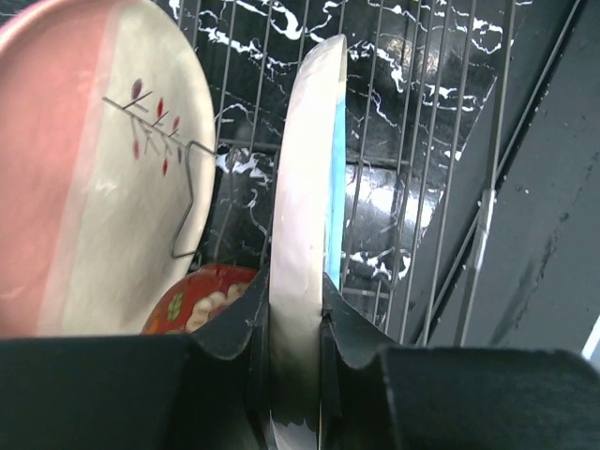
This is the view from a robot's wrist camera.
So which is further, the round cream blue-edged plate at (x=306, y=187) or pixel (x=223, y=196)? Pixel (x=223, y=196) is the farther one.
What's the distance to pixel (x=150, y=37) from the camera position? 8.0 inches.
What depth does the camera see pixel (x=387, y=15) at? It's roughly 12.4 inches from the lens.
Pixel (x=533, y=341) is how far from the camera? The depth is 12.2 inches.
